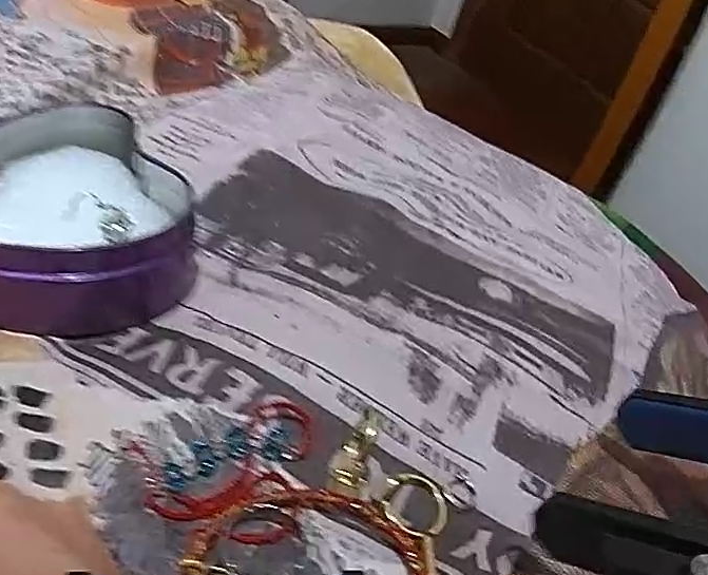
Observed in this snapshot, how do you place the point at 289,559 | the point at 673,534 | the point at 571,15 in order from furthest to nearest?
the point at 571,15
the point at 289,559
the point at 673,534

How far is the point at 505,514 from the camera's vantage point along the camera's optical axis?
0.172 metres

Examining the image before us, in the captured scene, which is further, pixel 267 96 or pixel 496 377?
pixel 267 96

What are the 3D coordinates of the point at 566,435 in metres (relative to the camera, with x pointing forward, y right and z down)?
(0.197, 0.069, 0.044)

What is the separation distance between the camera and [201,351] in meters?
0.190

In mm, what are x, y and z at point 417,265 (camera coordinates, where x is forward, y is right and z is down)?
(249, 24, -9)

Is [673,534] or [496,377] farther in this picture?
[496,377]

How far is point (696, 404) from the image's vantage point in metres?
0.167

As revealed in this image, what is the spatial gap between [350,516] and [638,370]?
0.132 metres

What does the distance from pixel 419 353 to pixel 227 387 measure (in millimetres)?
63

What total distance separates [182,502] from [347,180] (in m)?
0.174

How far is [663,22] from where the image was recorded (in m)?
1.018

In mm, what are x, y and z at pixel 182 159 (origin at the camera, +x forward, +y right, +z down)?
(274, -72, -57)

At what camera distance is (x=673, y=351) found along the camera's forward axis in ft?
0.832

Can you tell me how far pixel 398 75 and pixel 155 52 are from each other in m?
0.274

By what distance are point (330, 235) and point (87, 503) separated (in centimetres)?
14.0

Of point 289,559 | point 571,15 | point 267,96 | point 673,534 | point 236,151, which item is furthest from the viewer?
point 571,15

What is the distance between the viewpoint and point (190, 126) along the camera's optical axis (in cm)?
29.4

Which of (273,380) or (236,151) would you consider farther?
(236,151)

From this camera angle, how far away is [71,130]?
0.238 m

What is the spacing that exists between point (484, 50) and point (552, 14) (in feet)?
1.001

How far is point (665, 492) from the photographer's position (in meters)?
0.189

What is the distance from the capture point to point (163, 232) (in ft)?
0.610
